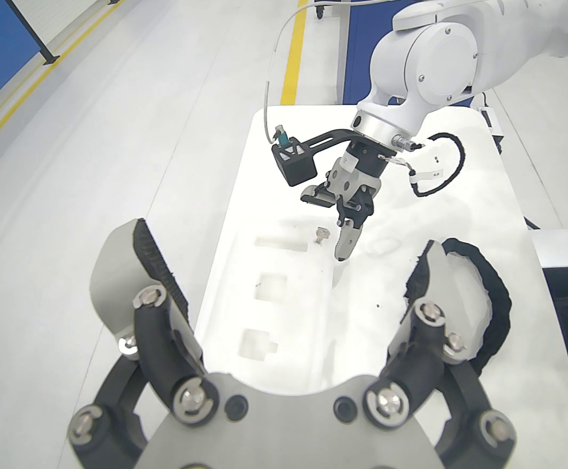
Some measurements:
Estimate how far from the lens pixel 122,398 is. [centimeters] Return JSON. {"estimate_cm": 7.3}
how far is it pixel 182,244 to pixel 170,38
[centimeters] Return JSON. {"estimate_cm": 232.4}
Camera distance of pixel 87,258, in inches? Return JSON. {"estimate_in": 49.7}
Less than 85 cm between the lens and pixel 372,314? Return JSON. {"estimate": true}
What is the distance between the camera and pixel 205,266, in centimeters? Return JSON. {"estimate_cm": 116.4}
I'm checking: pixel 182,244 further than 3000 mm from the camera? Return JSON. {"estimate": false}
